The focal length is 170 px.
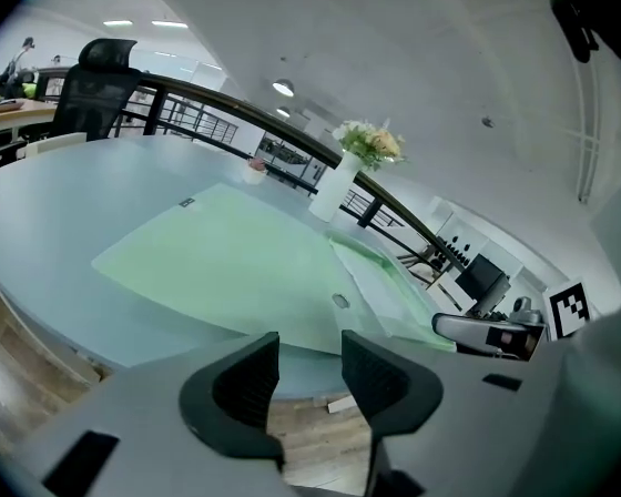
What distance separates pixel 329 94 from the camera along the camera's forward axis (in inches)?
154.41

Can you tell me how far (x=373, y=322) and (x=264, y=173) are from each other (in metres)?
0.480

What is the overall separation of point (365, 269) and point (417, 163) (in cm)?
493.2

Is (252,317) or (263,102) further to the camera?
(263,102)

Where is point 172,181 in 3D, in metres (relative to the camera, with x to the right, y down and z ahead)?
(-0.256, -0.125, 0.247)

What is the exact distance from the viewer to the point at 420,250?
10.708 feet

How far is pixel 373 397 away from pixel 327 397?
3.60 inches

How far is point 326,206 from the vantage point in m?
0.545

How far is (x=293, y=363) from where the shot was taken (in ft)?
0.411

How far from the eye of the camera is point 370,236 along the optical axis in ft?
2.851

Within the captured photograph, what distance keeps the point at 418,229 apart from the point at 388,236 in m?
0.258

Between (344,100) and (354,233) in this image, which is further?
(344,100)

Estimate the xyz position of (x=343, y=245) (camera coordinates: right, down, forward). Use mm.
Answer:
(87, -7, 439)

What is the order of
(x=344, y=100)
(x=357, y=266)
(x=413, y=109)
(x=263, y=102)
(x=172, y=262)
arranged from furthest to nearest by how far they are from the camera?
(x=263, y=102)
(x=344, y=100)
(x=413, y=109)
(x=357, y=266)
(x=172, y=262)

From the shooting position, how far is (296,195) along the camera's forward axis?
0.663 m

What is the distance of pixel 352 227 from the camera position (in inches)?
29.63

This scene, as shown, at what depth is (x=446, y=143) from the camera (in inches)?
113.82

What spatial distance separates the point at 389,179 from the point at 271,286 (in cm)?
587.0

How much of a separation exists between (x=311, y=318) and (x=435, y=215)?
5.139 meters

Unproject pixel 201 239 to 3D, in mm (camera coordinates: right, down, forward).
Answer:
(-127, -11, 175)

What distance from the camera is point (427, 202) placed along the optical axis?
3.796 m

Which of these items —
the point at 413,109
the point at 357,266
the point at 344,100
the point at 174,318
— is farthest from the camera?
the point at 344,100
